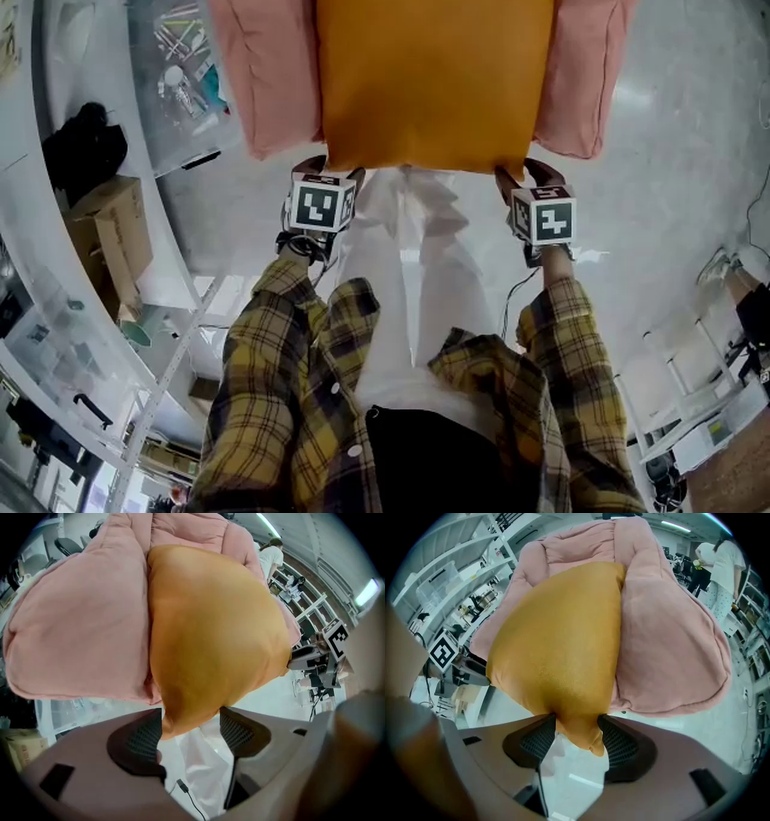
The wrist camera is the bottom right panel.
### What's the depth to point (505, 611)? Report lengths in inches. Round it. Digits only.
10

